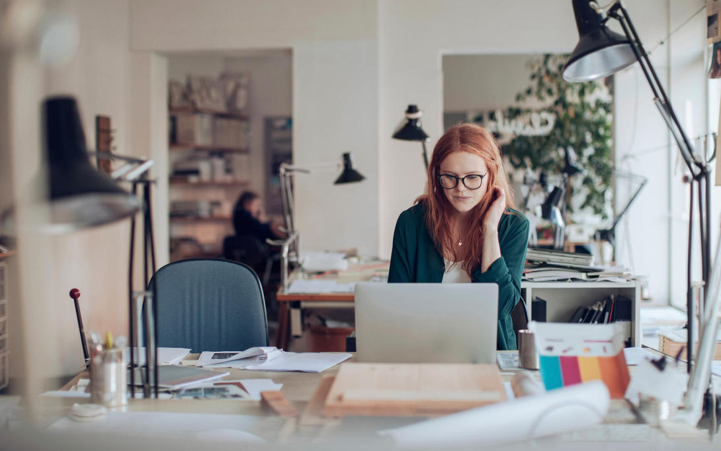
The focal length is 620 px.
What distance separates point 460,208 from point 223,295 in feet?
2.93

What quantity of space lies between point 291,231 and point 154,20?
2.14 m

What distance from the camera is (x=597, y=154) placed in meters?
5.18

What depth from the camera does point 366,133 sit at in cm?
466

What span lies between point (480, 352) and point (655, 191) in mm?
3898

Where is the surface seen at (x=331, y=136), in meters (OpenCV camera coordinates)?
(-0.21, -0.67, 4.68)

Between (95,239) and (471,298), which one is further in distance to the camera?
(95,239)

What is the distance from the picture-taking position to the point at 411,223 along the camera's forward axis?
7.13 feet

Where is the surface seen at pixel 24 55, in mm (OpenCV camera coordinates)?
(-700, -354, 1318)

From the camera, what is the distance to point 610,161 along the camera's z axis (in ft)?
16.5

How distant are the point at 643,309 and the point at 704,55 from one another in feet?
6.08

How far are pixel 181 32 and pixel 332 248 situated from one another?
199 centimetres

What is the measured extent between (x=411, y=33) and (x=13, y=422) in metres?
4.04

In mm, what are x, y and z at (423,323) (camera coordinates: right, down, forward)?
(148, 230, 1469)

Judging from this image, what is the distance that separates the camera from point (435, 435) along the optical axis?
43.5 inches

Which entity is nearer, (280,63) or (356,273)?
(356,273)

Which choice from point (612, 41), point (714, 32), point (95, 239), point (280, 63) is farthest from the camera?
point (280, 63)

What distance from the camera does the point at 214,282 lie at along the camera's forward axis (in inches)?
88.1

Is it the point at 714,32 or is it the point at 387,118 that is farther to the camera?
the point at 387,118

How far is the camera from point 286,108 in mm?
7385

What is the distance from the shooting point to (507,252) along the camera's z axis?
2.08 meters

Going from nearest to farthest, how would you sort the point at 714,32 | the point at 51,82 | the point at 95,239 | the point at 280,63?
the point at 51,82
the point at 714,32
the point at 95,239
the point at 280,63

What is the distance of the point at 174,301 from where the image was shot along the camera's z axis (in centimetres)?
223
